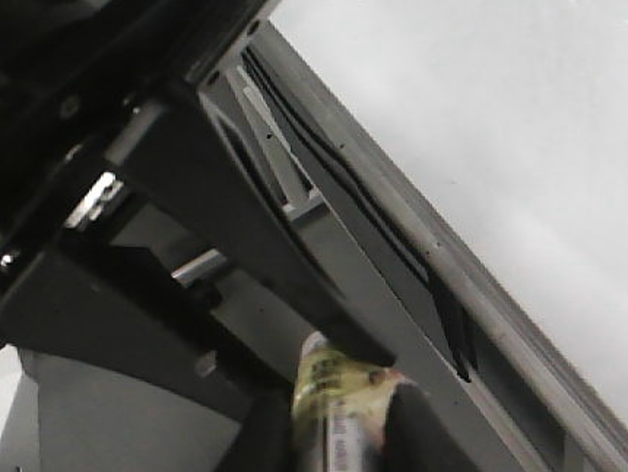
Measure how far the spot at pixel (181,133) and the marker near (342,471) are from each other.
80 mm
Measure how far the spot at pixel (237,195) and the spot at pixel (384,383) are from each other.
51 mm
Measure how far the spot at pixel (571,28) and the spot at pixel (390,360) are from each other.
168 mm
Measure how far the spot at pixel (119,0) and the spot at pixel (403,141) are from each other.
210 mm
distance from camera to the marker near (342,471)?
93 mm
